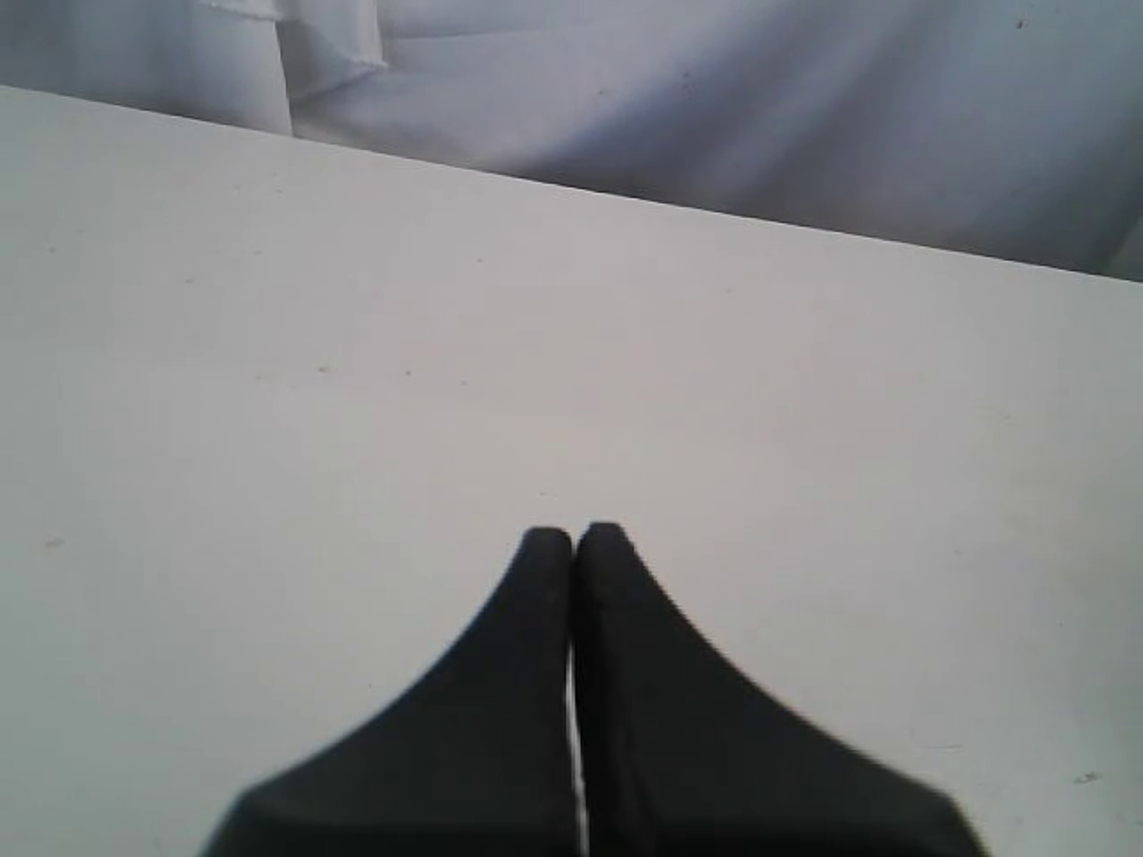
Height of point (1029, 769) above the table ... 0 cm
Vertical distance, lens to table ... 26 cm
